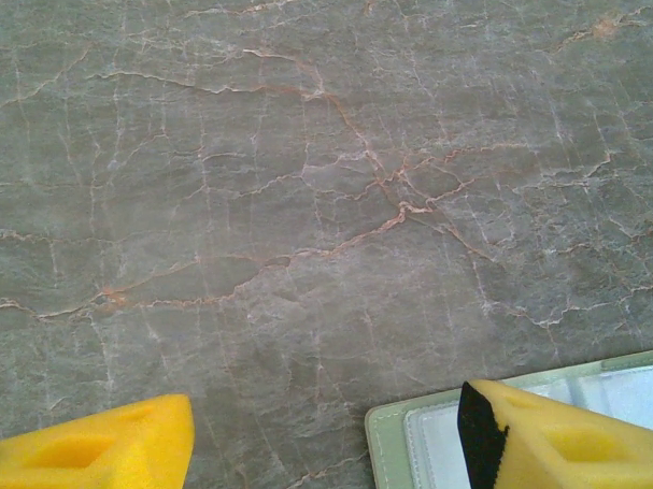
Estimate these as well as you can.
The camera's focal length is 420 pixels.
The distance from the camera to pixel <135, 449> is 2.6 inches.
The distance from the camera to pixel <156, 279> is 6.5 inches.
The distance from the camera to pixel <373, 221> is 7.1 inches.
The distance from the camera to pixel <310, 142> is 7.4 inches.
